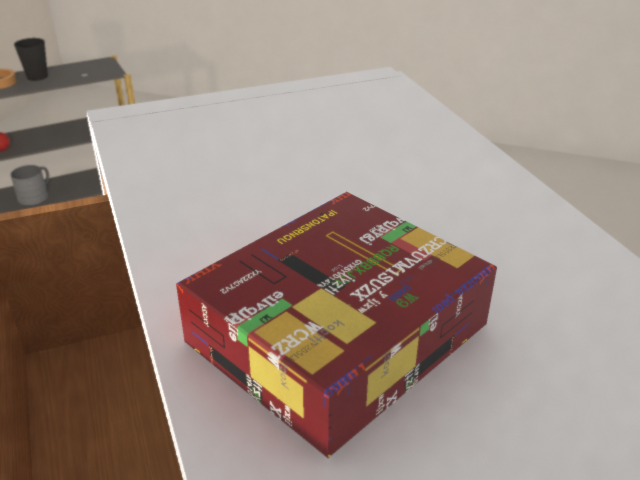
The box @ (335, 315) lies at roughly 22.1 centimetres from the camera.
From the viewpoint of this photo, the spot at (501, 132) is 367.6 centimetres away.
From where the picture was taken, the spot at (150, 418) is about 40.5 centimetres away.
The spot at (375, 70) is at a depth of 46.5 centimetres.
A straight line from the box @ (335, 315) to the spot at (150, 418) would be 22.5 centimetres long.
The spot at (360, 51) is at a depth of 367.5 centimetres.
Measured from the camera, the spot at (400, 142) is 38.1 centimetres away.
The range from the camera to the spot at (367, 408) is 21.5 centimetres.
